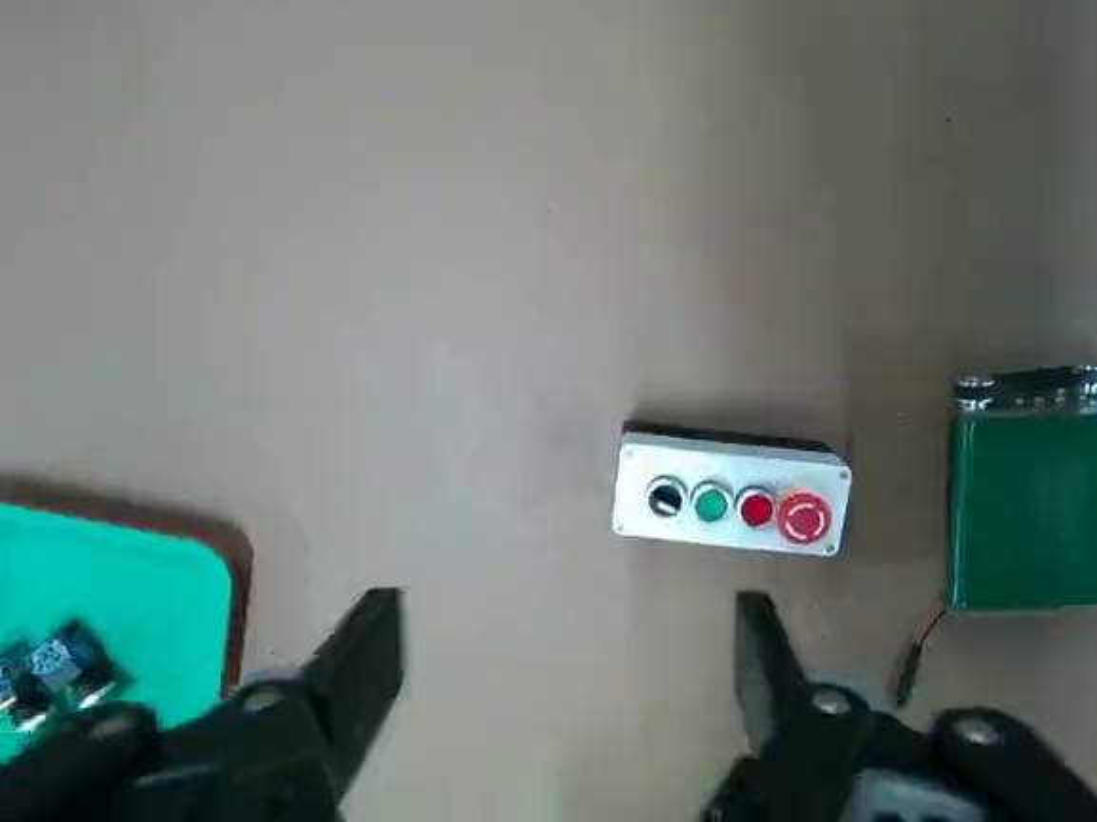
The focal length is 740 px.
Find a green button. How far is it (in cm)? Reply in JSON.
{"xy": [712, 503], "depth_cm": 53.4}
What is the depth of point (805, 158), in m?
0.559
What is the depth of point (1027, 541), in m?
0.552
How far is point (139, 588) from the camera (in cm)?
62.6
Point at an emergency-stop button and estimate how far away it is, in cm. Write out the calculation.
Position in the image: (805, 516)
Edges: (778, 517), (831, 517)
Apparent size = 831 - 778 = 53 px
True size ≈ 3.8 cm
Depth = focal length * true size / apparent size = 740 * 3.8 / 53 = 53.1 cm
